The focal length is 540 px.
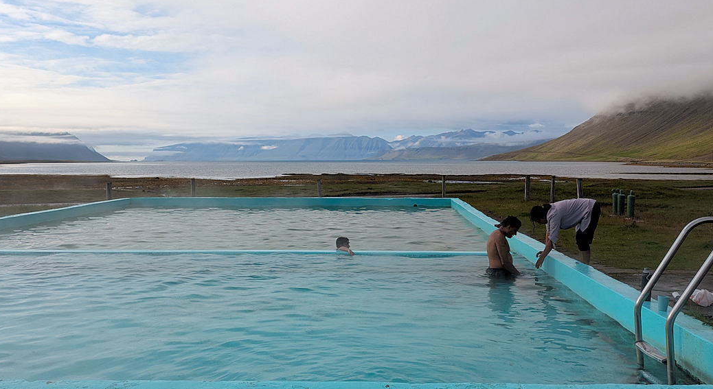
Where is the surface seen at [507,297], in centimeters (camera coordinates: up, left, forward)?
(-145, -213, 784)

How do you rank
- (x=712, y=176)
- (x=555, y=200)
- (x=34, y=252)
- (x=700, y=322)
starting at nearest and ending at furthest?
1. (x=700, y=322)
2. (x=34, y=252)
3. (x=555, y=200)
4. (x=712, y=176)

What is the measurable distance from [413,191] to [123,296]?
27050 millimetres

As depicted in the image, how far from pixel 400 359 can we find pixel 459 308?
2090mm

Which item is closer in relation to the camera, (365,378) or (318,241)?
(365,378)

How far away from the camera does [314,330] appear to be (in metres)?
6.32

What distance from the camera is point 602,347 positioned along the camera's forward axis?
19.1ft

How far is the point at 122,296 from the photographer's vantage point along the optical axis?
24.8ft

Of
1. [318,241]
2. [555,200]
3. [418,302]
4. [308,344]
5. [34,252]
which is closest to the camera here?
[308,344]

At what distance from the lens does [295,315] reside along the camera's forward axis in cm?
688

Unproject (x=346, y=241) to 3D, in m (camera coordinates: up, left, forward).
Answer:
(-0.88, 0.20, 10.35)

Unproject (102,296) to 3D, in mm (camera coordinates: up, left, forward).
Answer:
(-1438, 3591, 7612)

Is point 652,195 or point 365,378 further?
point 652,195

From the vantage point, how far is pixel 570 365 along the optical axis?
533 centimetres

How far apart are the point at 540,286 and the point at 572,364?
10.1 feet

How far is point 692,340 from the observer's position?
15.3 feet

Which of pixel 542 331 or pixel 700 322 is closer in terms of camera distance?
pixel 700 322

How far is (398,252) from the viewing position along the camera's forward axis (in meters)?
10.4

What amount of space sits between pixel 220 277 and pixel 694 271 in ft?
24.2

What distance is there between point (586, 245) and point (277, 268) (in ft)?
16.3

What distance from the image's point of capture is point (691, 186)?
123 feet

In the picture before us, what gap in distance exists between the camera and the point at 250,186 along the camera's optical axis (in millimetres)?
39497

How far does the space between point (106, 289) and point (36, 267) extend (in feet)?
7.42
